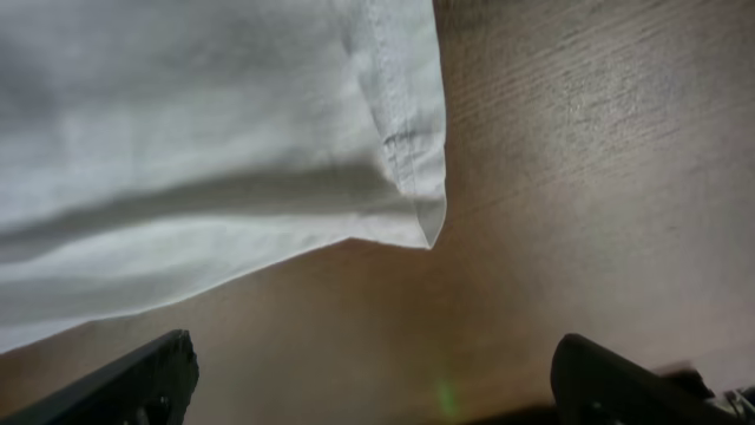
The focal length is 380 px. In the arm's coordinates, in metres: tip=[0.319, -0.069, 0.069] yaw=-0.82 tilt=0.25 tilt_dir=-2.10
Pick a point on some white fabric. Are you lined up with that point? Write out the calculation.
White fabric: pixel (224, 124)
Going straight down, the gripper lands at: (360, 177)
Error right in the picture ≈ -0.049 m
Error up in the picture ≈ 0.025 m
Picture right, in the arm's axes = (cos(yaw), sin(yaw)) = (cos(-0.82), sin(-0.82)) = (0.682, -0.731)
Picture up, in the arm's axes = (-sin(yaw), cos(yaw)) = (0.731, 0.682)
Move = error right * picture right + error up * picture up = -0.049 * (0.682, -0.731) + 0.025 * (0.731, 0.682) = (-0.015, 0.053) m
Target = tip + move = (0.319, -0.069) + (-0.015, 0.053) = (0.304, -0.016) m
Distance to move = sqrt((-0.015)^2 + 0.053^2) = 0.055 m
Lined up (within 0.02 m)? 0.055 >= 0.02, so no
